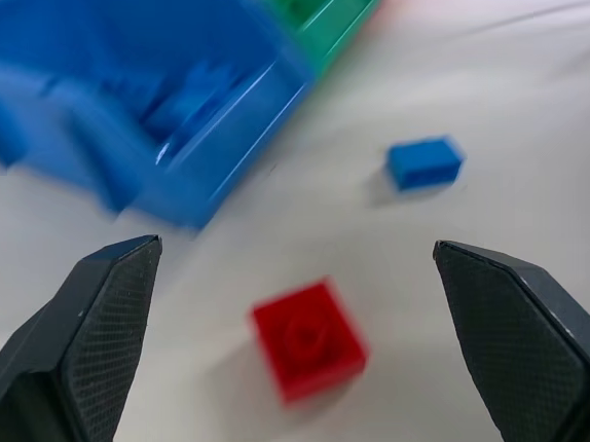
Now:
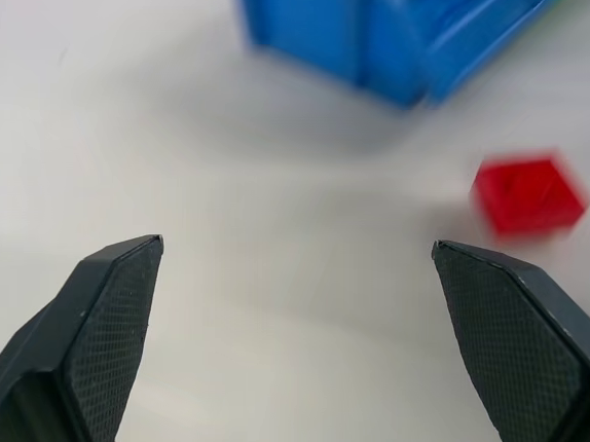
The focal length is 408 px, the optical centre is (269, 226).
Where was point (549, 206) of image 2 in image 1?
[305, 336]
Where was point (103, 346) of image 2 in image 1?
on the gripper
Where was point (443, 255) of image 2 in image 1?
on the gripper
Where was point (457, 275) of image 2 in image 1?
on the gripper
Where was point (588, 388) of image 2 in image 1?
on the gripper
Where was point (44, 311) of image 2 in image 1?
on the gripper
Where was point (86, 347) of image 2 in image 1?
on the gripper
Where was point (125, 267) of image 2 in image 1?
on the gripper
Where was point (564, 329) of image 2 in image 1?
on the gripper
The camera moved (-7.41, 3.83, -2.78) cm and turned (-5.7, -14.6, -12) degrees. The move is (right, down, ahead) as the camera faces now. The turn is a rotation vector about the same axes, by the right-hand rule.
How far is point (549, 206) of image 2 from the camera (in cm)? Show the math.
Same point in image 1: (305, 336)
Lens distortion: small
Corrected for the turn = (305, 336) rotated by (5.7, 14.6, 12) degrees = (391, 314)
Shift in x = 391 - 549 = -158 px
Pixels from centre = 391 - 269 = 122 px
Depth = (focal length × move right - pixels from centre × move ahead) / shift = (408 × (-7.41) - 122 × (-2.78)) / (-158) = (-3023.28 - (-339.16)) / (-158) = -2684.12 / (-158) = 17.0 cm
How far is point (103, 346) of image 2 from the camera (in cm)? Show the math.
Same point in image 1: it moves with the camera, so can't triangulate
Depth ≈ 6.7 cm
